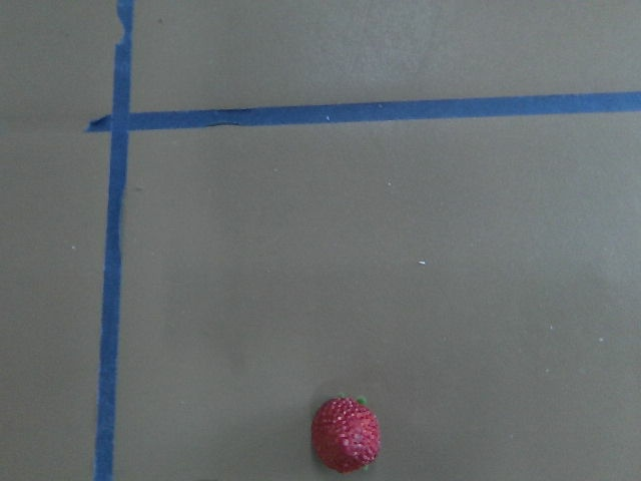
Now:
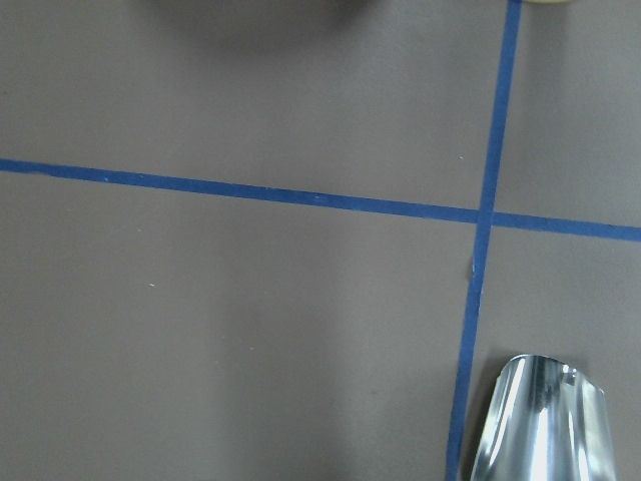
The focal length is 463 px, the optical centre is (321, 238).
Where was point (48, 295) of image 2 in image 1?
[255, 302]
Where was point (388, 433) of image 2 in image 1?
out of view
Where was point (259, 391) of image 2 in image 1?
[623, 407]
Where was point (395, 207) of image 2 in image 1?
out of view
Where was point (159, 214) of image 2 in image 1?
[417, 156]
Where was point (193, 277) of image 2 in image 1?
[485, 241]
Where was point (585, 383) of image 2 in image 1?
out of view
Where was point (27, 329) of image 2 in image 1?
[226, 361]
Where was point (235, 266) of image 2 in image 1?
[549, 214]
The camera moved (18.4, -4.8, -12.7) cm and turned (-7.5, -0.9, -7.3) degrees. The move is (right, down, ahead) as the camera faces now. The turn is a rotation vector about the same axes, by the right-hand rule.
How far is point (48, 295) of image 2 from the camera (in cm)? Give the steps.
Match in image 1: (255, 302)
Lens distortion: small
With the camera's turn undone = (255, 302) rotated by (7.5, 0.9, 7.3) degrees = (259, 233)
Shift in x = 259 - 48 = 211 px
Pixels from centre = 259 - 321 = -62 px
Depth = (focal length * move right - pixels from centre * move ahead) / shift = (463 * 18.4 - (-62) * (-12.7)) / 211 = (8519.2 - 787.4) / 211 = 7731.8 / 211 = 36.6 cm
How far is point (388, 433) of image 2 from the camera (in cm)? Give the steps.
Match in image 1: out of view, so can't triangulate
Estimated depth ~ 34.5 cm
